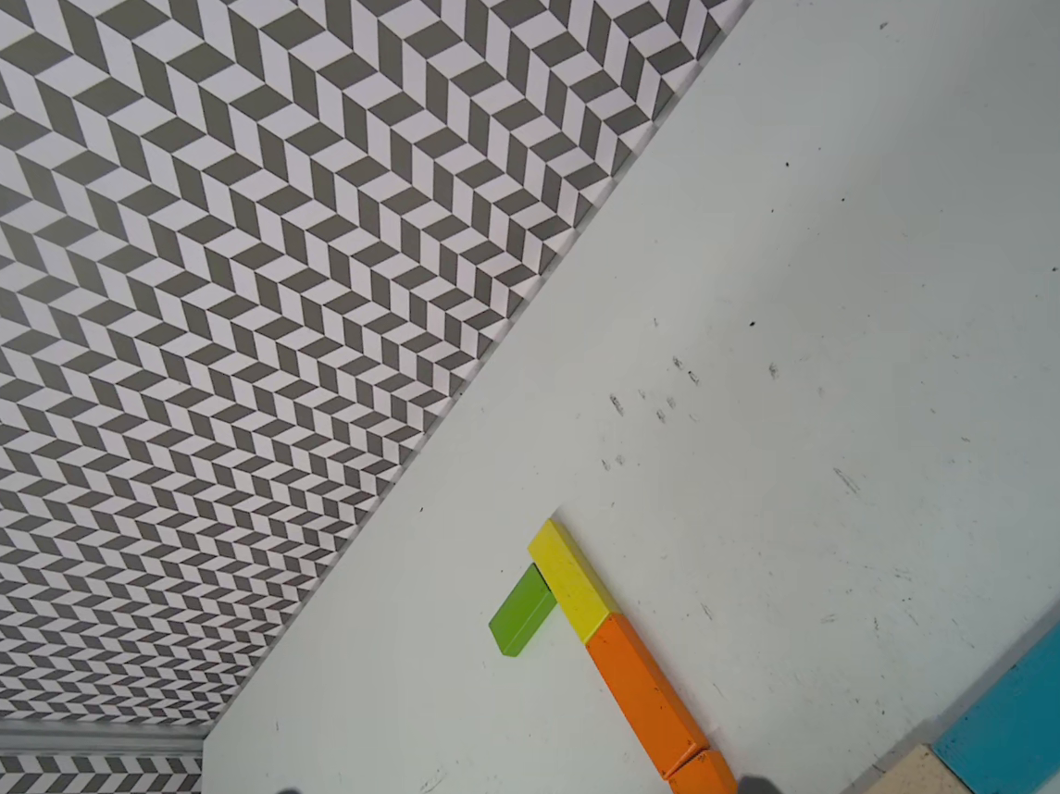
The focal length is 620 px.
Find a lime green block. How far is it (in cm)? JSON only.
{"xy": [525, 608], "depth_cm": 41.3}
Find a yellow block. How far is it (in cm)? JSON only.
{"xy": [575, 585], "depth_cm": 38.9}
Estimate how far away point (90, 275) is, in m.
0.426
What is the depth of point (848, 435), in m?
0.299
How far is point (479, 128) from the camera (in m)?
0.437
